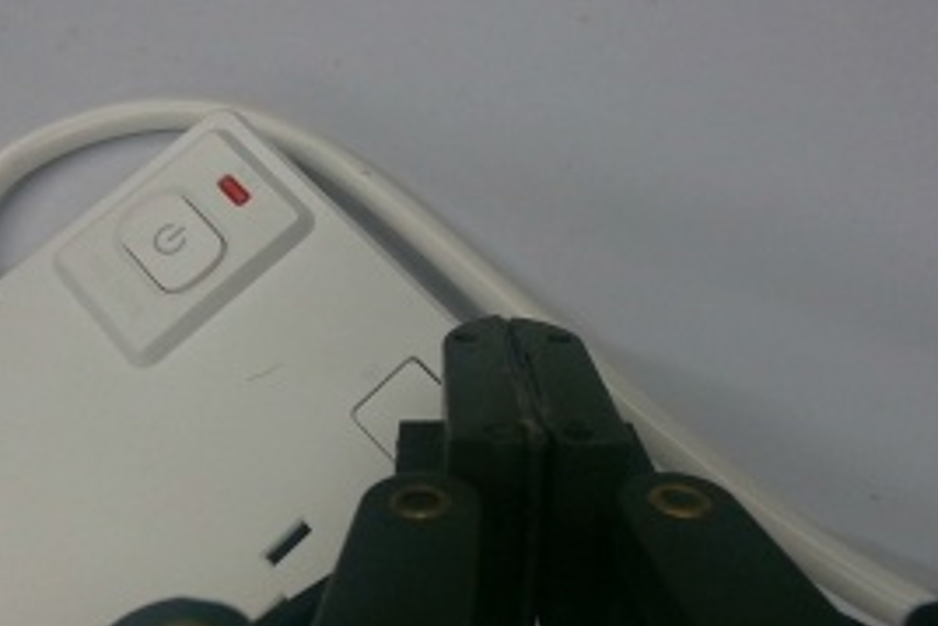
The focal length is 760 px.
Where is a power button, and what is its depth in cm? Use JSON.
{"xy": [169, 239], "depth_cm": 13.0}
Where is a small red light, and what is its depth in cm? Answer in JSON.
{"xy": [232, 187], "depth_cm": 13.4}
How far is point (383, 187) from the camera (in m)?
0.155
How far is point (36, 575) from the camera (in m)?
0.115
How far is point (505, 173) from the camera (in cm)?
16.1
